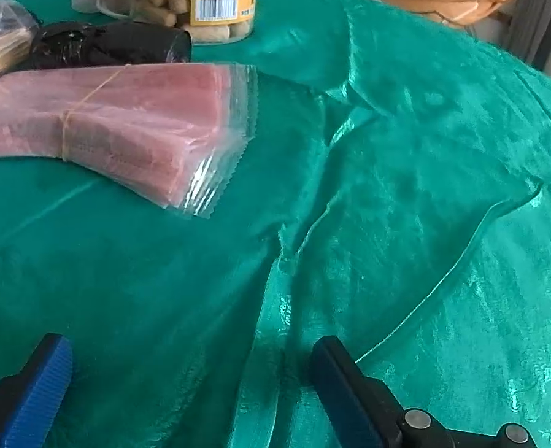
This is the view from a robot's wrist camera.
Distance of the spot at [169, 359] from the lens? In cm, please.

The spot at [169, 359] sits about 10.7cm away.

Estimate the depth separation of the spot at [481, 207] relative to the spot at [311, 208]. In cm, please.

That's about 2.6cm.

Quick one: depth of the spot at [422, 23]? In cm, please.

Its depth is about 42.0cm.

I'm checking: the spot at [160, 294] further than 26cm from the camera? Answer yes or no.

no

